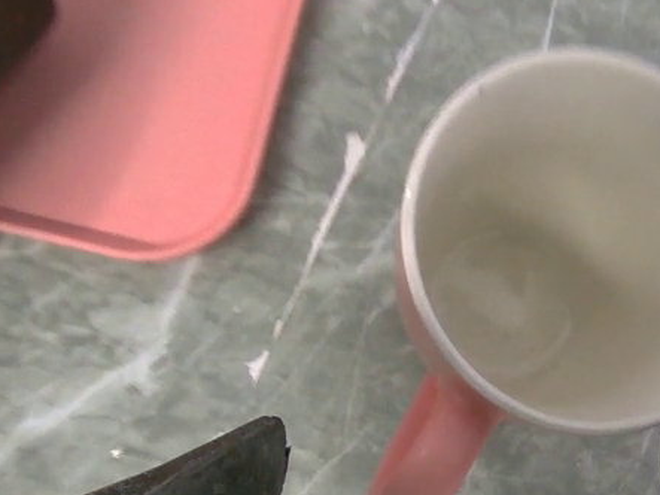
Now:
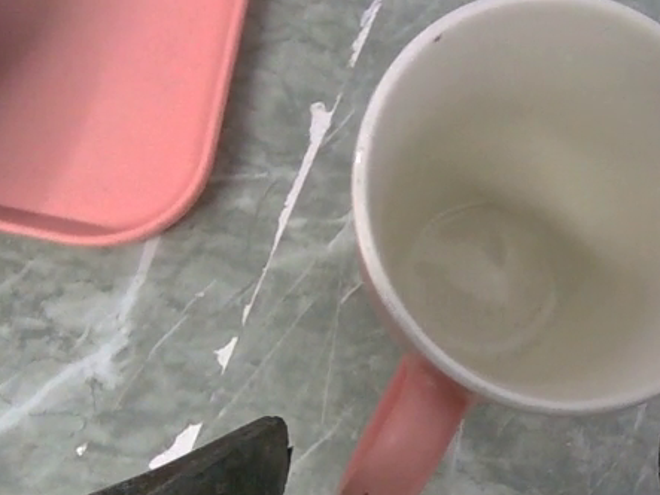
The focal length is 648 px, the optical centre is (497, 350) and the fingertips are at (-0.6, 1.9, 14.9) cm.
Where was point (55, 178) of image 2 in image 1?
[107, 196]
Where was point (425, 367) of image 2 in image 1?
[455, 381]
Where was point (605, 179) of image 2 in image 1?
[626, 217]
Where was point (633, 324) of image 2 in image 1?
[650, 352]
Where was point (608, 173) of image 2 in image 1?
[630, 212]
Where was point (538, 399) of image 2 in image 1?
[558, 418]
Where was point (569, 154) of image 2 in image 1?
[594, 193]
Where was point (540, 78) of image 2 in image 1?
[572, 124]
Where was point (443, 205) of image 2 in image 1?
[468, 233]
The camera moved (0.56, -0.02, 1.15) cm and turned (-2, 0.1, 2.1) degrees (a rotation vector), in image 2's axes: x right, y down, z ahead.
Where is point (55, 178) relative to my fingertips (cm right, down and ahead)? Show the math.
In image 1: (107, 196)
Lens distortion: small
With the camera's turn undone = (107, 196) rotated by (2, -0.1, -2.1) degrees = (96, 186)
Parallax in x = 96 - 55 = 41 px
Pixels from centre = 96 - 497 = -401 px
Depth = (focal length · move right - pixels from centre · move ahead) / parallax = (648 · 0.56 - (-401) · 1.15) / 41 = (362.88 - (-461.15)) / 41 = 824.03 / 41 = 20.1 cm
Right of the camera ≈ -13.9 cm
Down from the camera ≈ -5.4 cm
From the fingertips = (right, down, depth) - fingertips = (-13.9, -5.4, 20.1) - (-0.6, 1.9, 14.9) = (-13.3, -7.3, 5.2) cm
Between the fingers? no
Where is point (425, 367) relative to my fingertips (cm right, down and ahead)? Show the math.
In image 1: (455, 381)
Lens distortion: small
With the camera's turn undone = (455, 381) rotated by (2, -0.1, -2.1) degrees = (455, 360)
Parallax in x = 455 - 425 = 30 px
Pixels from centre = 455 - 497 = -42 px
Depth = (focal length · move right - pixels from centre · move ahead) / parallax = (648 · 0.56 - (-42) · 1.15) / 30 = (362.88 - (-48.3)) / 30 = 411.18 / 30 = 13.7 cm
Right of the camera = (x - centre x) · depth / focal length = (425 - 497) · 13.7 / 648 = -1.5 cm
Down from the camera = (y - centre y) · depth / focal length = (367 - 350) · 13.7 / 648 = 0.4 cm
From the fingertips = (right, down, depth) - fingertips = (-1.5, 0.4, 13.7) - (-0.6, 1.9, 14.9) = (-0.9, -1.5, -1.2) cm
Between the fingers? no
